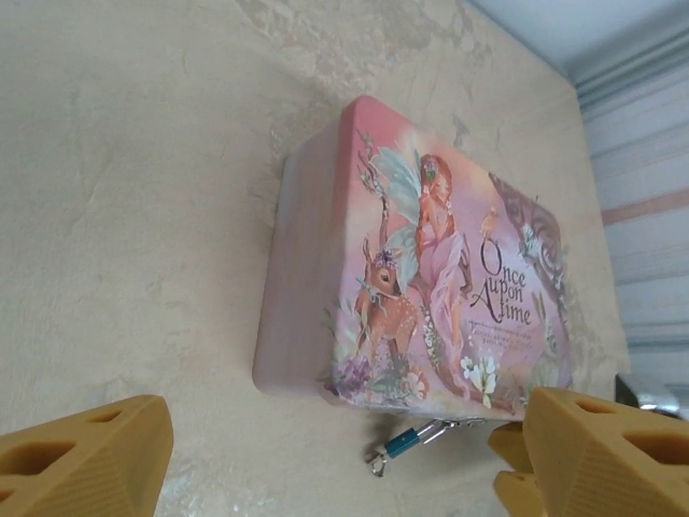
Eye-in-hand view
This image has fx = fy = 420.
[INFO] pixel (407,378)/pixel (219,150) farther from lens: pixel (219,150)
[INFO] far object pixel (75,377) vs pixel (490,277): pixel (490,277)
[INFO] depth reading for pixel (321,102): 0.347 m
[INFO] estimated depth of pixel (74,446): 0.069 m
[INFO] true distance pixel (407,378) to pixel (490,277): 0.111 m
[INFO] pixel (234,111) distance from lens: 0.293 m
